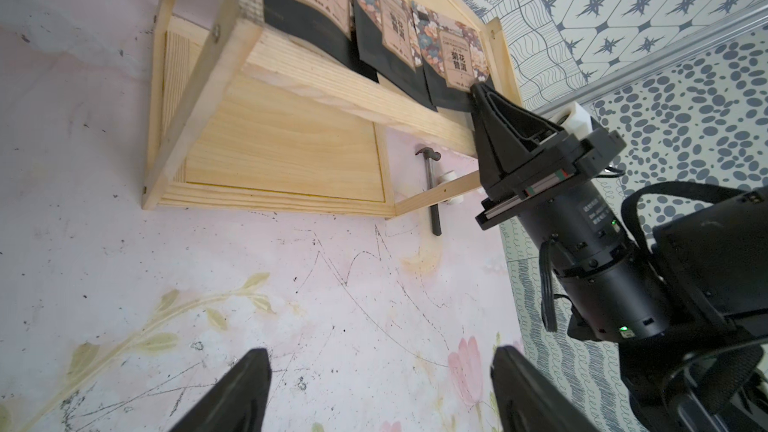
> What vertical correction in the tool frame aligns the tool tip with the end sachet at pixel 459,53? Reply in plain English.
In the end effector's frame, the end sachet at pixel 459,53's up/down displacement from the approach line is 0.081 m up.
> How far must the end effector move forward until its tips are level with the end sachet at pixel 459,53? Reply in plain English.
The end sachet at pixel 459,53 lies ahead of the gripper tips, along the gripper axis, by 0.227 m.
> Check: the end sachet at pixel 459,53 lies to the left of the end effector? Answer yes or no.
no
